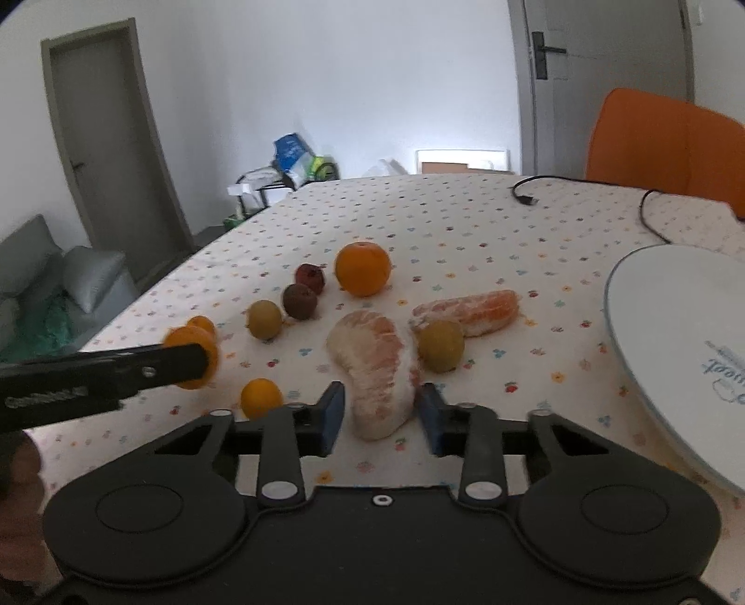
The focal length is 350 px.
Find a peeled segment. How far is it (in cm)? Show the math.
Position in the image: (366, 343)
Edges: (351, 380), (417, 358)
Span in pixels = √((417 - 351)² + (380 - 358)²) = 70 px
Real span ≈ 3.6 cm
Distance from the camera = focal length × real span / span in pixels = 350 × 3.6 / 70 = 18.0 cm
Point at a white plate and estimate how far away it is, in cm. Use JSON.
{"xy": [673, 301], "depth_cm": 17.5}
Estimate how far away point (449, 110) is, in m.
1.44
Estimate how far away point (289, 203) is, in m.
0.49
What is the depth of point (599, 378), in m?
0.16
